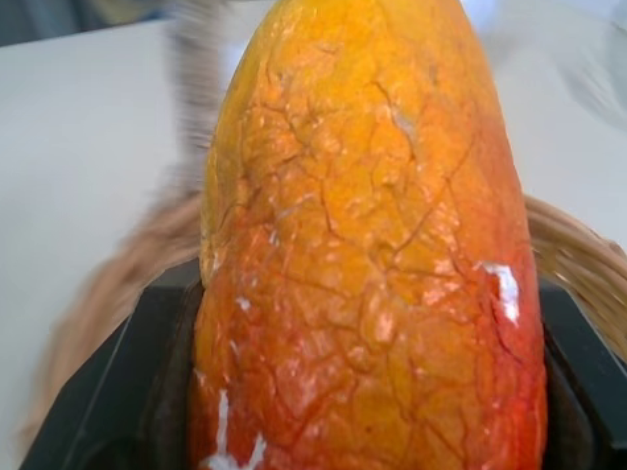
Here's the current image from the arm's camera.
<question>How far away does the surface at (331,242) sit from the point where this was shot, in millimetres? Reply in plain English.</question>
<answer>59 mm from the camera.</answer>
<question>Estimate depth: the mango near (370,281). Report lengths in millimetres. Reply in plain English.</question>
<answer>About 57 mm.</answer>
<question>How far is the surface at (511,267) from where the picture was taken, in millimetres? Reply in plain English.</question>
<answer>62 mm or so.</answer>
